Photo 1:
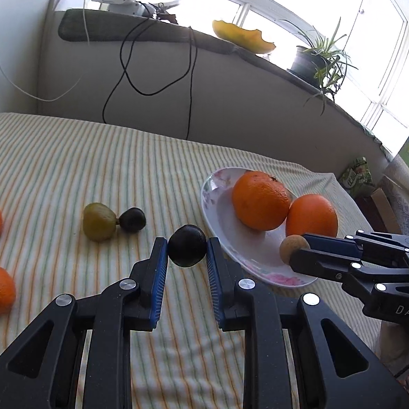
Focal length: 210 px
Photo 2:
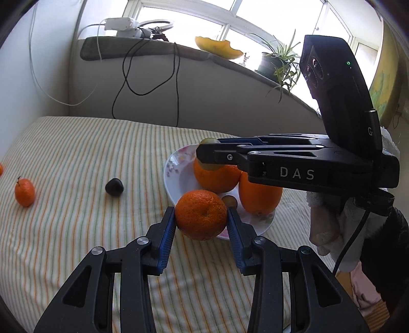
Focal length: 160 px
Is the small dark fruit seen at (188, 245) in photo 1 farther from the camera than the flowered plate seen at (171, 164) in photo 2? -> no
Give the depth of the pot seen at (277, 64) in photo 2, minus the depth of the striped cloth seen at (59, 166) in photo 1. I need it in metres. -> 0.205 m
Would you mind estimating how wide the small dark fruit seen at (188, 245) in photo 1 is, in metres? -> roughly 0.025 m
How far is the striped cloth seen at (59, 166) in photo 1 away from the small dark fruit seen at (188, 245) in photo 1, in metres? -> roughly 0.200 m
